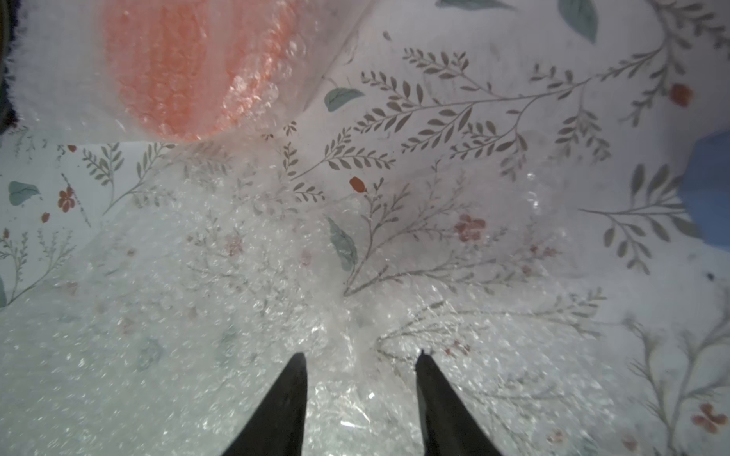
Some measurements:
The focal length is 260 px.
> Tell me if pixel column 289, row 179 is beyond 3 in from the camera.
Yep
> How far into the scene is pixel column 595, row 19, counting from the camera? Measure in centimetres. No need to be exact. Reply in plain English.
Measured from the camera, pixel column 595, row 19 is 13 cm away.
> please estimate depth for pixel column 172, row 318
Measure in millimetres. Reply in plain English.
The distance between the lens and pixel column 172, row 318 is 171 mm.
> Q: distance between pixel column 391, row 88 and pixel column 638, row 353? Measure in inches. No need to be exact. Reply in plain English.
The distance of pixel column 391, row 88 from pixel column 638, row 353 is about 7 in.
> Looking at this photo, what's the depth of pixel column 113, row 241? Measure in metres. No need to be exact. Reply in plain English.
Pixel column 113, row 241 appears at a camera distance of 0.18 m.
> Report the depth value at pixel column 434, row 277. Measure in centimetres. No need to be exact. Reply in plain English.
Along the camera's viewing axis, pixel column 434, row 277 is 14 cm out.
